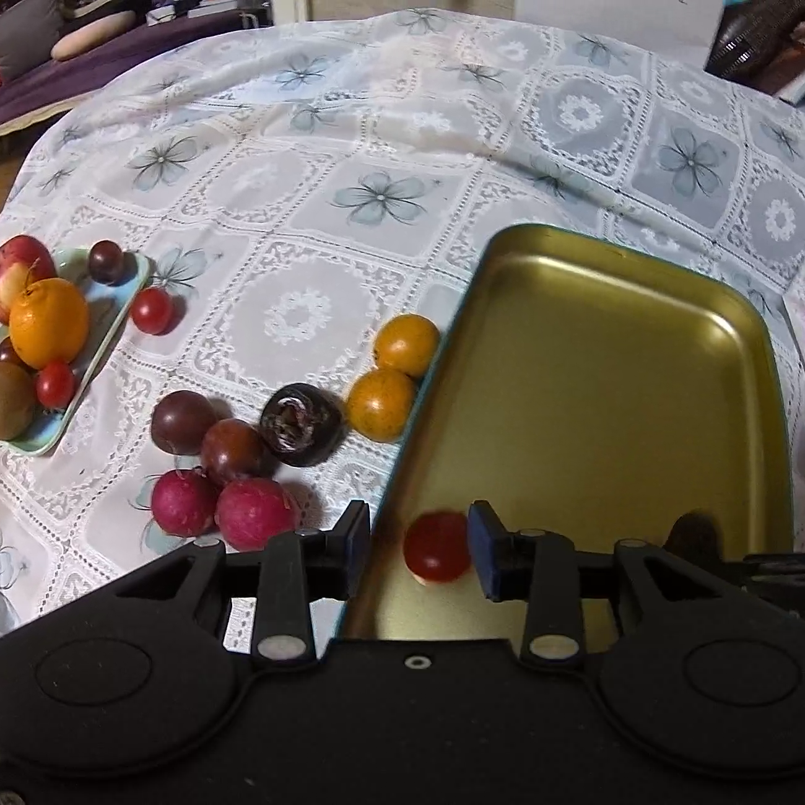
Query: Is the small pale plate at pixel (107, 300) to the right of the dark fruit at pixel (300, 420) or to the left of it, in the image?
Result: Left
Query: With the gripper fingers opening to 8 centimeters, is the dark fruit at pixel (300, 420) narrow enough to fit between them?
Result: Yes
